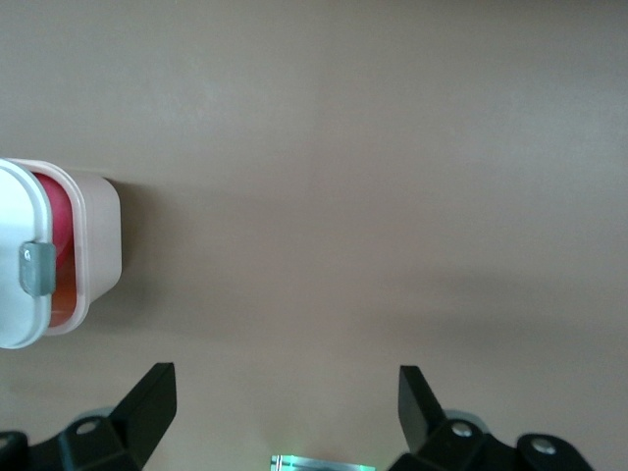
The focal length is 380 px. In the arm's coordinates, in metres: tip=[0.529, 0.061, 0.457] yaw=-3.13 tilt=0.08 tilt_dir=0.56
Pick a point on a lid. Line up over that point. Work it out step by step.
Lid: pixel (26, 249)
Where the gripper would land: (325, 230)
Error right in the picture ≈ -0.343 m
Error up in the picture ≈ 0.006 m (measured in the arm's xy plane; from this camera angle, the point appears below the landing spot)
Picture right, in the arm's axes = (cos(yaw), sin(yaw)) = (cos(-3.13), sin(-3.13)) = (-1.000, -0.012)
Picture up, in the arm's axes = (-sin(yaw), cos(yaw)) = (0.012, -1.000)
Move = error right * picture right + error up * picture up = -0.343 * (-1.000, -0.012) + 0.006 * (0.012, -1.000) = (0.343, -0.002) m
Goal = tip + move = (0.529, 0.061) + (0.343, -0.002) = (0.872, 0.059) m
Length of the move = sqrt(0.343^2 + (-0.002)^2) = 0.343 m
Lined up before the move (within 0.02 m)? 0.343 >= 0.02, so no
